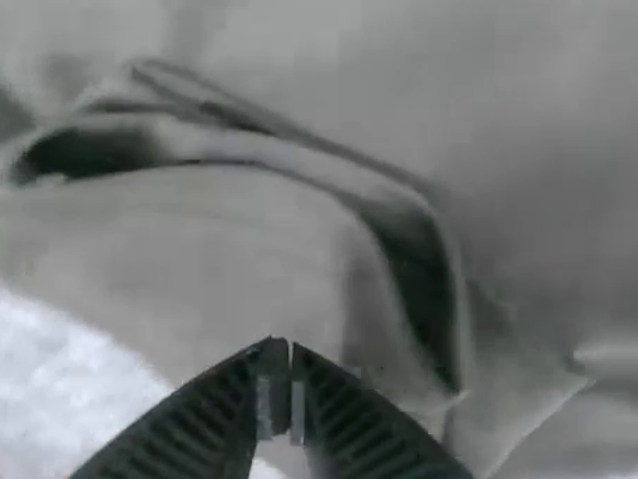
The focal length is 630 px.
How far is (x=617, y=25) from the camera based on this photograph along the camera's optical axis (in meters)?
0.106

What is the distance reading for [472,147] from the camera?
12.0 centimetres

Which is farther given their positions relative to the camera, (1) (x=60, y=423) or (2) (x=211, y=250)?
(1) (x=60, y=423)

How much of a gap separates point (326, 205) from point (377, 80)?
0.027 m

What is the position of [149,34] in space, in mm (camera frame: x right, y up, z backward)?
(-32, 38, -120)

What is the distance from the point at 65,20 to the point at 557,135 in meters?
0.095

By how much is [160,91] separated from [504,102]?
0.066 metres

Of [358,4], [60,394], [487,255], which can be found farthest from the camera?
[60,394]

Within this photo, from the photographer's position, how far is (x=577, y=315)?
13.5cm

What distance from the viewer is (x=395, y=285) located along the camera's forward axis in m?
0.134

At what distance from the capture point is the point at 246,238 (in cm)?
13.6

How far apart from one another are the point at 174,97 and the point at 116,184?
0.023 meters

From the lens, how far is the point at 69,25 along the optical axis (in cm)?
12.2

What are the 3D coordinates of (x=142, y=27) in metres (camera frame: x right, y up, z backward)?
(-0.033, 0.039, -0.120)

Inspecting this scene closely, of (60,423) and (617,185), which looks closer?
(617,185)

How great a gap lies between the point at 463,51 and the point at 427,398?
7.7cm

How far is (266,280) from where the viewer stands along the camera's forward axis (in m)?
0.139

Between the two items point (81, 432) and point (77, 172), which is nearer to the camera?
point (77, 172)

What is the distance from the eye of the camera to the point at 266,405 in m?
0.119

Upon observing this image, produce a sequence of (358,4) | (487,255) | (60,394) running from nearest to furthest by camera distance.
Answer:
(358,4)
(487,255)
(60,394)

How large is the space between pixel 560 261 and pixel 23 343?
0.145 meters

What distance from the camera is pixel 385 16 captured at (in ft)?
0.365

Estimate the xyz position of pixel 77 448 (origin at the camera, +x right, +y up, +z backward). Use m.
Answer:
(-0.078, -0.067, -0.203)
